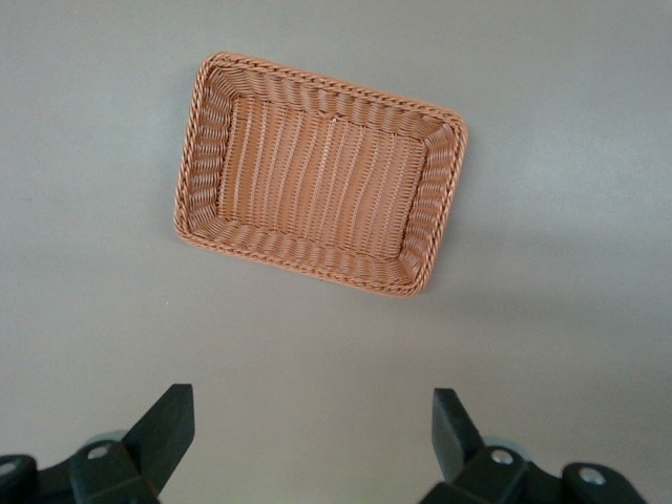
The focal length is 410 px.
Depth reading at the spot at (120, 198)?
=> around 58.6 cm
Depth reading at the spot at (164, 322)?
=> around 62.0 cm
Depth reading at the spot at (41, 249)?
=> around 60.2 cm
